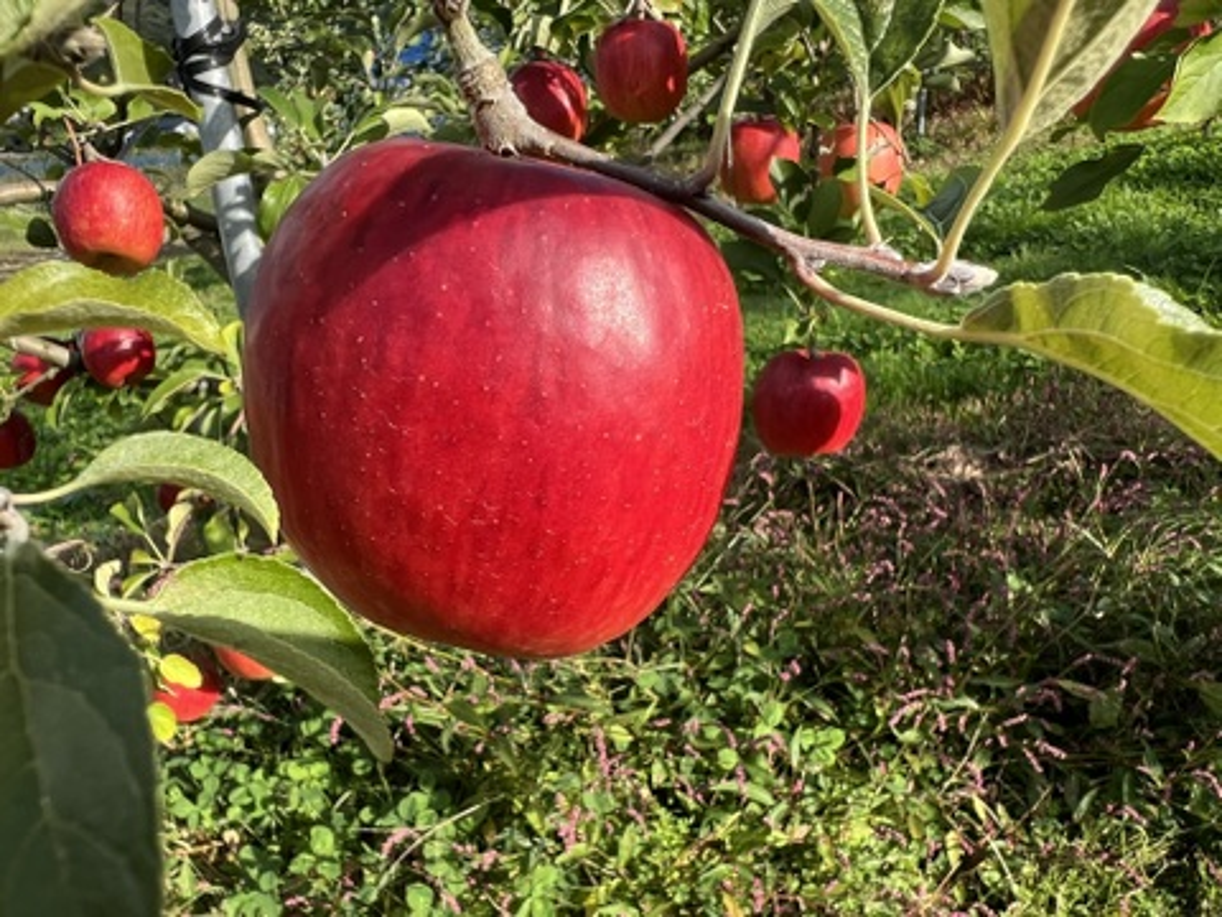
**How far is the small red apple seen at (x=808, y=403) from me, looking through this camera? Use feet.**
4.4

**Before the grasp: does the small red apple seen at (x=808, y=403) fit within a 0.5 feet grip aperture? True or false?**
True.

